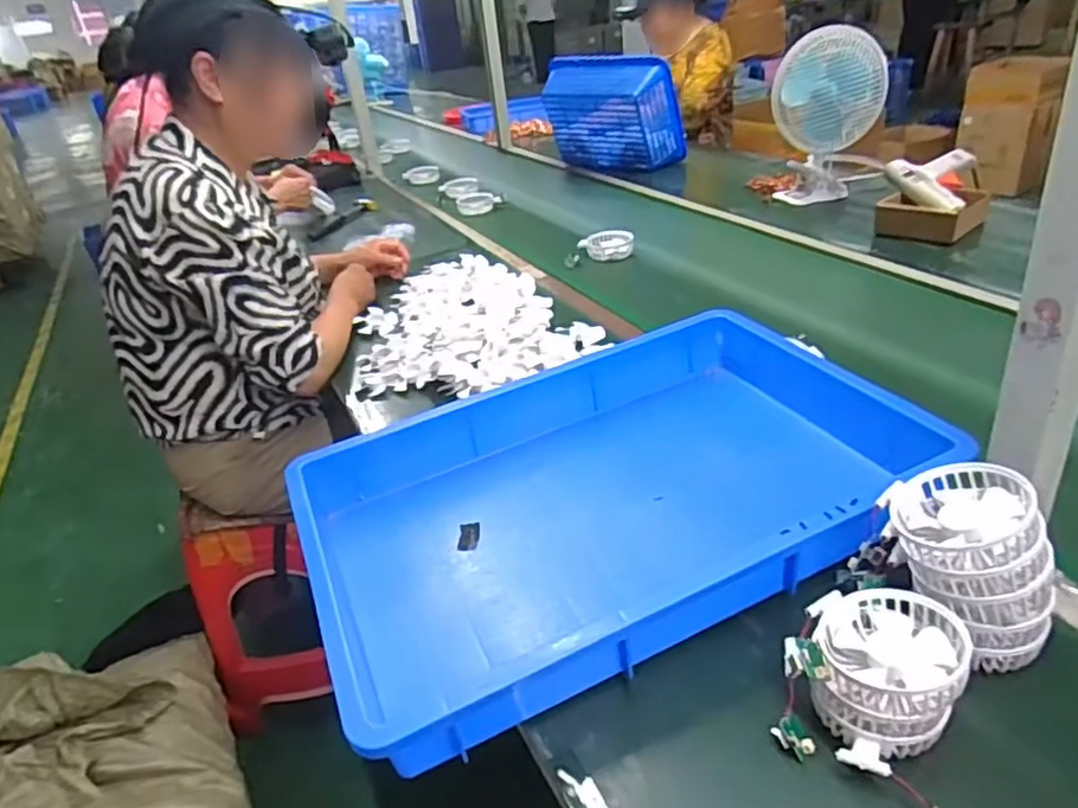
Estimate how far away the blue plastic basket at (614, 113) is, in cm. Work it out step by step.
Edge pixels: (546, 113), (680, 113)
Physical size ≈ 33.7 cm
Apparent size = 680 - 546 = 134 px
Focal length ≈ 710 px
Depth = focal length · physical size / apparent size = 710 · 33.7 / 134 = 178.6 cm
